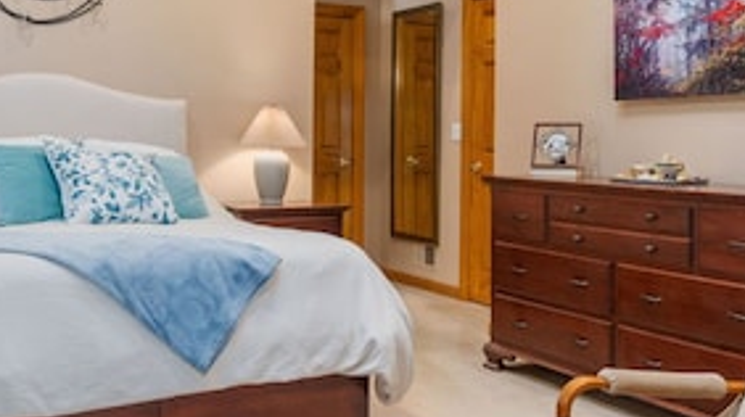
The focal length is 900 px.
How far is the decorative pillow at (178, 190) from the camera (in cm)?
434.0
